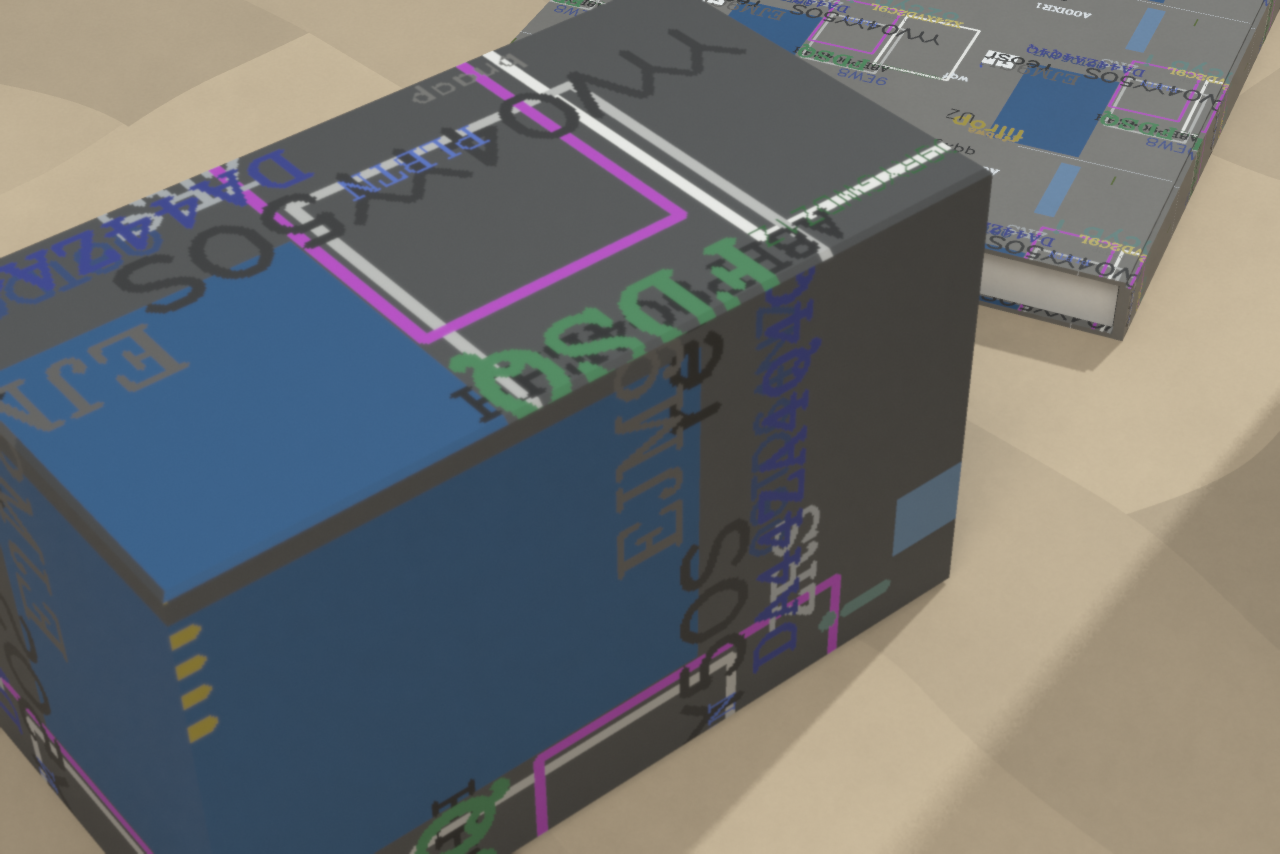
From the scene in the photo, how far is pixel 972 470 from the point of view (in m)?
0.382

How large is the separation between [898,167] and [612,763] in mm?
91

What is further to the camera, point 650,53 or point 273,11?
point 273,11

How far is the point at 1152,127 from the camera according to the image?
43.7 centimetres

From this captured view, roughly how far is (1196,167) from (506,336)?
0.198m

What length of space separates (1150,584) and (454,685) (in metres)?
0.123

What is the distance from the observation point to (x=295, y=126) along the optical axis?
46.3 centimetres

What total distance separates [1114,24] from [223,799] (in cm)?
26.9

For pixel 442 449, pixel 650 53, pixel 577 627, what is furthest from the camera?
pixel 650 53

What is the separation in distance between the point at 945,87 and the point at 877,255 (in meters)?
0.152

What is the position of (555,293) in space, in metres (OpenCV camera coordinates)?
(-0.011, -0.017, 0.292)

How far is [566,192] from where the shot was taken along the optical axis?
1.015 feet

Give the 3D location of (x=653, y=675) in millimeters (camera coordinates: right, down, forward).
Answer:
(2, 34, 322)

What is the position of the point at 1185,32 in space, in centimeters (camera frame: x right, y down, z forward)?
(10.8, -7.8, 46.4)

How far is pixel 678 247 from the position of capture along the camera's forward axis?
0.300m

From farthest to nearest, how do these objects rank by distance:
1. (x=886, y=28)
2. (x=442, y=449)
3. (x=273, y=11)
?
(x=273, y=11), (x=886, y=28), (x=442, y=449)

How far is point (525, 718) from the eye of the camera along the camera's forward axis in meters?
0.307

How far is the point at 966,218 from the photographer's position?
31.5 centimetres

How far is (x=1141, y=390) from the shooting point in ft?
1.305

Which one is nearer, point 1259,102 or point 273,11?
point 1259,102

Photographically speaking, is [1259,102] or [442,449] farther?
[1259,102]

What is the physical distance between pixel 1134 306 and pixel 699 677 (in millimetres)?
126

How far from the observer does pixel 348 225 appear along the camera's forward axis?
11.97 inches
